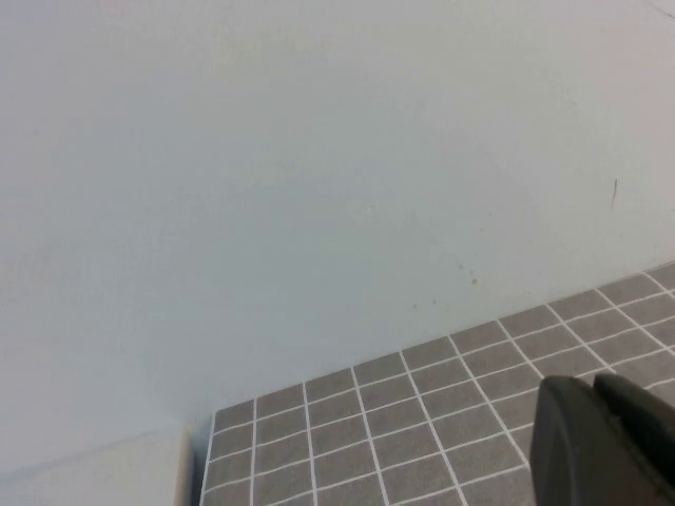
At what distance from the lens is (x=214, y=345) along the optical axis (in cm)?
61.1

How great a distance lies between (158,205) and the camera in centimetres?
55.0

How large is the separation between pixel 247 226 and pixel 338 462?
8.57 inches

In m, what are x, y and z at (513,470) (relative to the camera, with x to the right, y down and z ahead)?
(0.120, 0.148, 0.438)

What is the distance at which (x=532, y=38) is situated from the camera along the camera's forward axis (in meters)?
0.54

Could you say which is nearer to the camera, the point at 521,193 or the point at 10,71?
the point at 10,71

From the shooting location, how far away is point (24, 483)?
0.62m

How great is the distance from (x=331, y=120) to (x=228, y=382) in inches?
10.90

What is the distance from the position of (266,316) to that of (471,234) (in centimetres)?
21.1

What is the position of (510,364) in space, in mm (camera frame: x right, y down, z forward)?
(151, 95, 556)

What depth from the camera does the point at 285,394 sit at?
626mm

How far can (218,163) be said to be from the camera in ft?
1.78

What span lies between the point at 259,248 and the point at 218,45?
0.18 metres

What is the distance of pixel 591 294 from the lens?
0.62 m

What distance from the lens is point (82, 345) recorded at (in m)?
0.59

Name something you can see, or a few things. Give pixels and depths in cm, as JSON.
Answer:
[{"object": "wall", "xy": [317, 158], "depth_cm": 55.3}]
